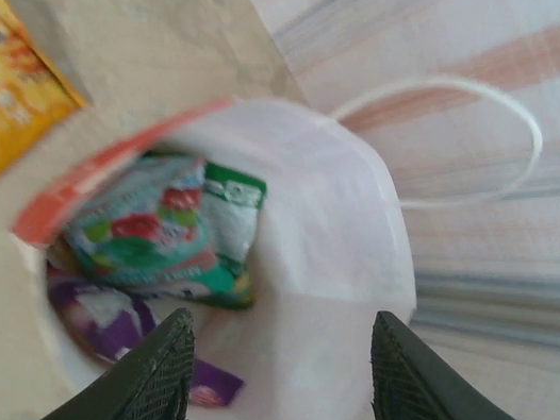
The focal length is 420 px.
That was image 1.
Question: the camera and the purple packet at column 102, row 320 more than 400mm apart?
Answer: nope

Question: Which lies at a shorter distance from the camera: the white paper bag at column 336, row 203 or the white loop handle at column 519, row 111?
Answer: the white paper bag

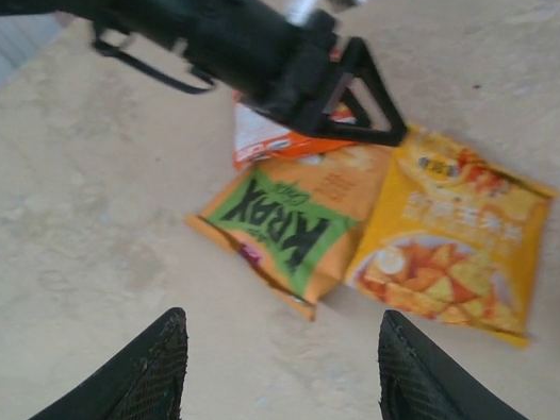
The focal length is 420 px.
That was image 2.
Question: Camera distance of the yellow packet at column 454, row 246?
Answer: approx. 305mm

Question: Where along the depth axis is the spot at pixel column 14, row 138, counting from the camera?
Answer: approx. 539mm

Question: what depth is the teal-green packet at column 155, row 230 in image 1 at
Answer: approx. 327mm

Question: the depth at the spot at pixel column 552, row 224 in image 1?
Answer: approx. 445mm

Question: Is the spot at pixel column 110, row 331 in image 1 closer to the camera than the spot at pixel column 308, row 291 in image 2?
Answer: yep

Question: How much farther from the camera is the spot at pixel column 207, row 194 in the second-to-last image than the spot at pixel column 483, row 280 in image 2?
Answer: 66mm

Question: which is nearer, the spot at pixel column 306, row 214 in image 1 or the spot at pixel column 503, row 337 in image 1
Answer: the spot at pixel column 306, row 214 in image 1

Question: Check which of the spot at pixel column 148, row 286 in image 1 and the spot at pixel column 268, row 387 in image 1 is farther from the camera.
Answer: the spot at pixel column 148, row 286 in image 1

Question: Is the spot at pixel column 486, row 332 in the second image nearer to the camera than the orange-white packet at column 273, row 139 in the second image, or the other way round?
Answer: the spot at pixel column 486, row 332 in the second image

